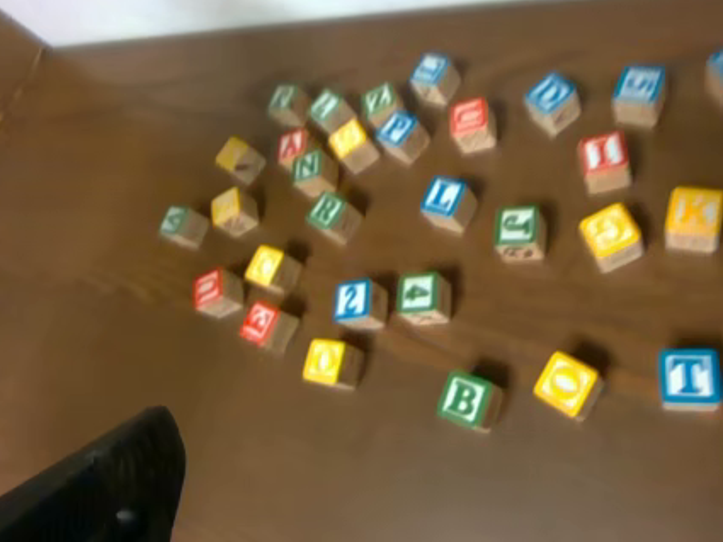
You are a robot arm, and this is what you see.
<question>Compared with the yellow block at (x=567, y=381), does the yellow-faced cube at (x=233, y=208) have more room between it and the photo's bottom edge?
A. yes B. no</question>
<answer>A.</answer>
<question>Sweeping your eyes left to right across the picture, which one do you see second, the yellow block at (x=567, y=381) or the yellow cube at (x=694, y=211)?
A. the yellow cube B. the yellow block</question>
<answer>A.</answer>
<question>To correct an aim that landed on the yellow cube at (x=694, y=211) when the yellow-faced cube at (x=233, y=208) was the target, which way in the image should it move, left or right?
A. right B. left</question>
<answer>B.</answer>
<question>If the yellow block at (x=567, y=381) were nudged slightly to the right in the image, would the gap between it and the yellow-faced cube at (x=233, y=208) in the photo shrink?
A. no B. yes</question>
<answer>A.</answer>
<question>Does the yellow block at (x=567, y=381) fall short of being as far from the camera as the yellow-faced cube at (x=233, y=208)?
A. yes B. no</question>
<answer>A.</answer>
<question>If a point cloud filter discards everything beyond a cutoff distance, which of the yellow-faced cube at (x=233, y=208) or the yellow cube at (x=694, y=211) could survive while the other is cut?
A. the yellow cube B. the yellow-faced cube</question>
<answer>A.</answer>
